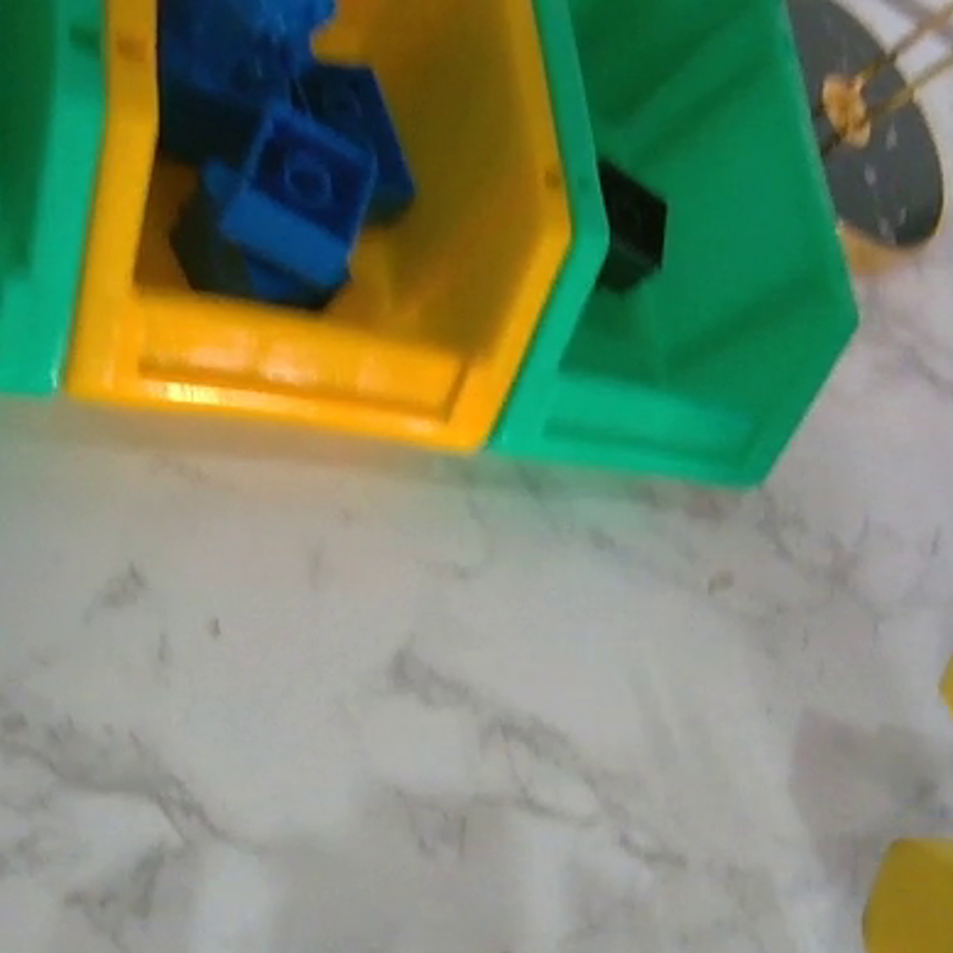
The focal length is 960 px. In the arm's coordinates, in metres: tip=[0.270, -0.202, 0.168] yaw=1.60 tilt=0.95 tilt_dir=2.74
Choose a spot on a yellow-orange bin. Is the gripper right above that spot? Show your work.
Yellow-orange bin: at (415, 354)
Spot straight below the gripper: (51, 888)
Error right in the image ≈ 0.069 m
Error up in the image ≈ 0.139 m
Image right, in the arm's axes = (cos(yaw), sin(yaw)) = (cos(1.60), sin(1.60)) = (-0.029, 1.000)
Image up, in the arm's axes = (-sin(yaw), cos(yaw)) = (-1.000, -0.029)
Move = error right × image right + error up × image up = 0.069 × (-0.029, 1.000) + 0.139 × (-1.000, -0.029) = (-0.141, 0.065) m
Target = tip + move = (0.270, -0.202) + (-0.141, 0.065) = (0.129, -0.137) m
Distance to move = √((-0.141)² + 0.065²) = 0.155 m
Lined up (within 0.02 m)? 0.155 ≥ 0.02, so no
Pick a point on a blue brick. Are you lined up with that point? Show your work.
Blue brick: at (344, 96)
Spot straight below the gripper: (51, 888)
Error right in the image ≈ 0.054 m
Error up in the image ≈ 0.234 m
Image right, in the arm's axes = (cos(yaw), sin(yaw)) = (cos(1.60), sin(1.60)) = (-0.029, 1.000)
Image up, in the arm's axes = (-sin(yaw), cos(yaw)) = (-1.000, -0.029)
Move = error right × image right + error up × image up = 0.054 × (-0.029, 1.000) + 0.234 × (-1.000, -0.029) = (-0.236, 0.047) m
Target = tip + move = (0.270, -0.202) + (-0.236, 0.047) = (0.034, -0.155) m
Distance to move = √((-0.236)² + 0.047²) = 0.241 m
Lined up (within 0.02 m)? 0.241 ≥ 0.02, so no
